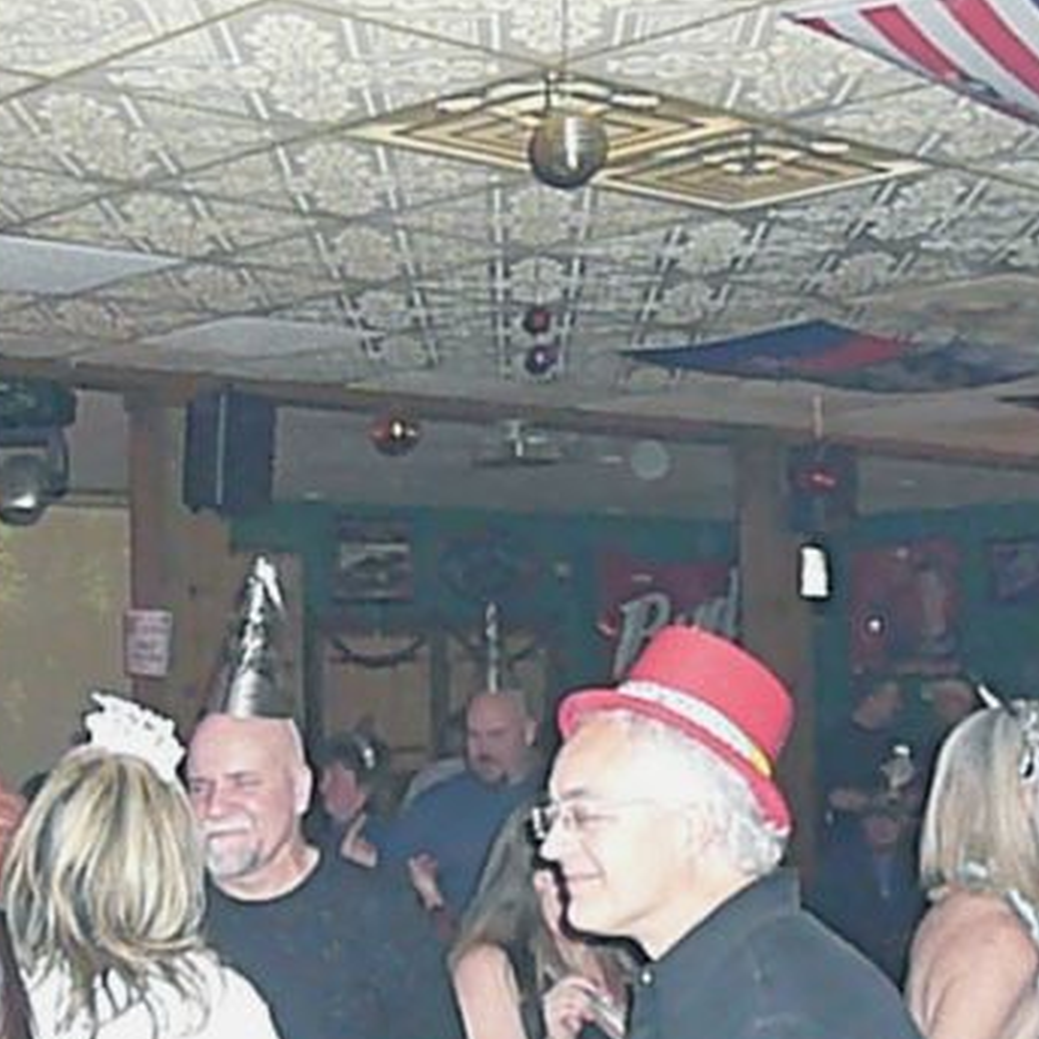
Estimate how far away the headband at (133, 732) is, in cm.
215.0
